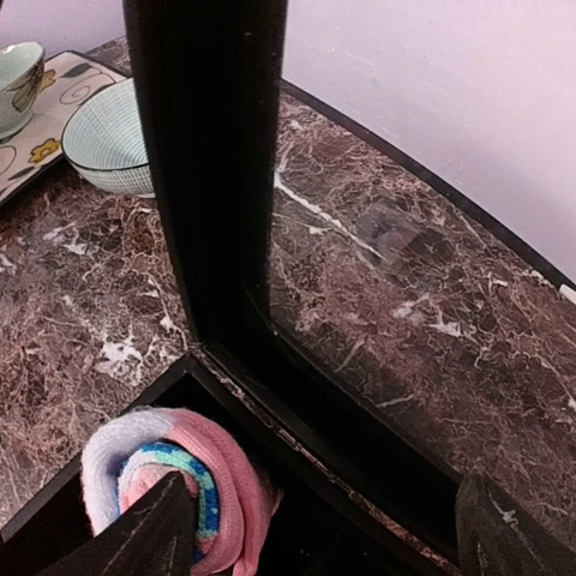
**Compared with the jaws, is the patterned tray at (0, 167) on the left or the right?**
left

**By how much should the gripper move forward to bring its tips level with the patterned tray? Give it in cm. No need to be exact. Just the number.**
23

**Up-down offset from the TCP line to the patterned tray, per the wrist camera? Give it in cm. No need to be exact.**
up by 7

